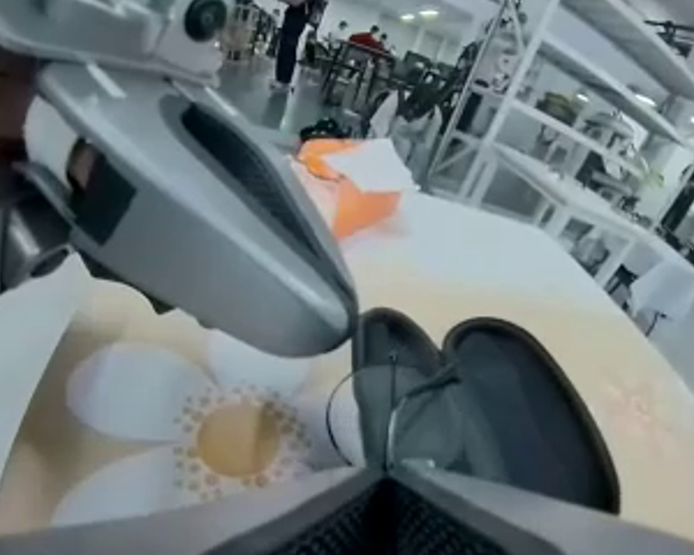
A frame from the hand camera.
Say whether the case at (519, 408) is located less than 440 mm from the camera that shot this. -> Yes.
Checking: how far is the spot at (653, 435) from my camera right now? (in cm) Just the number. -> 22.4
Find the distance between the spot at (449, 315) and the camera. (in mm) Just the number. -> 301
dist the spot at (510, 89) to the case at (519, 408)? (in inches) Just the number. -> 86.3
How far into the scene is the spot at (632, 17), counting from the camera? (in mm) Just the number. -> 1414
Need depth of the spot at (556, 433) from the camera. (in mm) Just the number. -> 176
